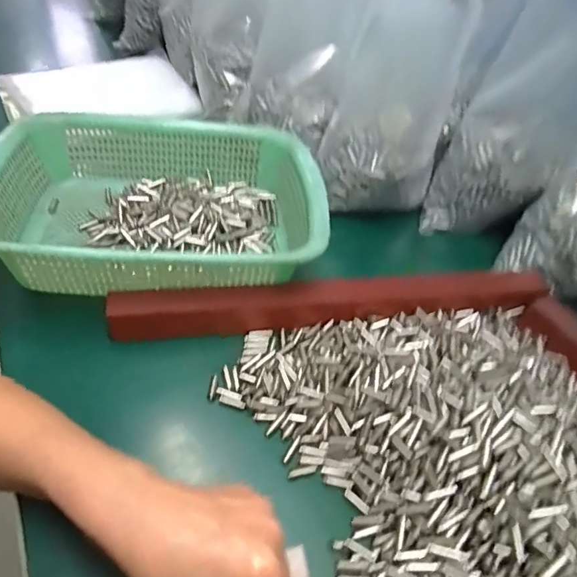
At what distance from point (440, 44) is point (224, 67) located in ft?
0.91

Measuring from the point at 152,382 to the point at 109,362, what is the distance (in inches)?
1.70

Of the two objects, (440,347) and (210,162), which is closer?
(440,347)

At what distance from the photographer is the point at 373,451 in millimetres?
304

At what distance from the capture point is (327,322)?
1.278ft

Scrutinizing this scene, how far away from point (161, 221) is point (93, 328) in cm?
12.4

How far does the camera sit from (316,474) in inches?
12.06

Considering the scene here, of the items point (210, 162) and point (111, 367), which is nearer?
point (111, 367)

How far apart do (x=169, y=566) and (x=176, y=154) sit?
0.42 m

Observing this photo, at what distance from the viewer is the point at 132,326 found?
0.34 metres

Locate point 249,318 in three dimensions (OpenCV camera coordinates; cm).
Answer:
(-3.5, 2.6, 37.1)

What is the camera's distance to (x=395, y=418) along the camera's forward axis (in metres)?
0.31

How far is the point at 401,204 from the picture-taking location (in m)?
0.52

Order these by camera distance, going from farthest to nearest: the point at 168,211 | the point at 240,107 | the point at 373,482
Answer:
the point at 240,107 → the point at 168,211 → the point at 373,482

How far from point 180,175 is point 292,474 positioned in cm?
35.7

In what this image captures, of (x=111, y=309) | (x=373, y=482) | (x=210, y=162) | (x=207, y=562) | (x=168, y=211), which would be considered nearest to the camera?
(x=207, y=562)

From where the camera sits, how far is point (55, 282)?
0.35 m

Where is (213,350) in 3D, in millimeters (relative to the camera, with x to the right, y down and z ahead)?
(-66, 54, 366)

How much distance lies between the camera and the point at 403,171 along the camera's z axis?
0.47 meters

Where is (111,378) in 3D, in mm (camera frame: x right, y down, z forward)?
(-154, 78, 358)

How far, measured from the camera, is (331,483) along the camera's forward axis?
0.30 metres

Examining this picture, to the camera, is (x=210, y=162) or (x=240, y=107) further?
(x=240, y=107)

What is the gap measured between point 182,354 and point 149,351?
2.9 cm
